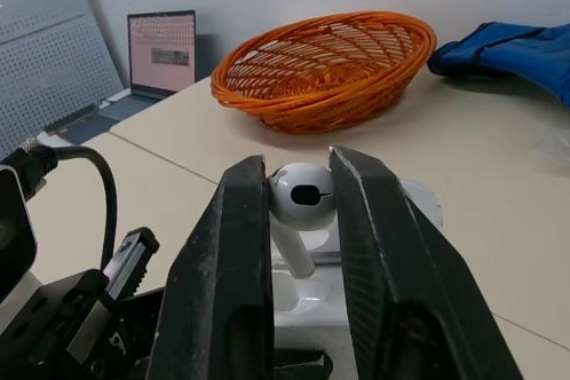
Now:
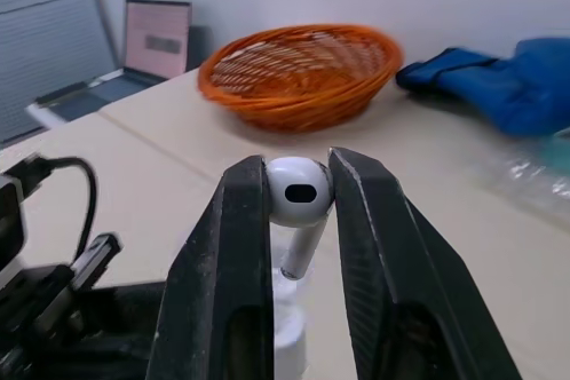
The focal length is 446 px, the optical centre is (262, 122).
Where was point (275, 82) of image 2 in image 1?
[294, 82]
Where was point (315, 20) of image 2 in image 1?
[330, 12]
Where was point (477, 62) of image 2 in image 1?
[522, 34]
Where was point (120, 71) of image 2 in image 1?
[128, 90]
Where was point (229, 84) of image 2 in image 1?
[245, 87]
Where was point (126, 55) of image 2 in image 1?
[132, 73]
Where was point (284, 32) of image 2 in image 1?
[298, 27]
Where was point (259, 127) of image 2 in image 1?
[284, 130]
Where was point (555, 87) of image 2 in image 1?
out of view
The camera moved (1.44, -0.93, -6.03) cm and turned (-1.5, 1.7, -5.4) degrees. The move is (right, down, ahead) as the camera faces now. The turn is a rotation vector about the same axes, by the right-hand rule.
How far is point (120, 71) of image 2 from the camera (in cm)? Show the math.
In image 1: (128, 90)
Lens distortion: small
Corrected for the turn = (128, 90) rotated by (1.5, -1.7, 5.4) degrees = (117, 65)
Parallax in y = 65 - 71 = -6 px, too small to triangulate
Estimated depth ≈ 126.0 cm
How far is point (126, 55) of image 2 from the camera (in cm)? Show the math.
In image 1: (132, 73)
Lens distortion: small
Corrected for the turn = (132, 73) rotated by (1.5, -1.7, 5.4) degrees = (123, 48)
Parallax in y = 48 - 55 = -7 px, too small to triangulate
Estimated depth ≈ 120.2 cm
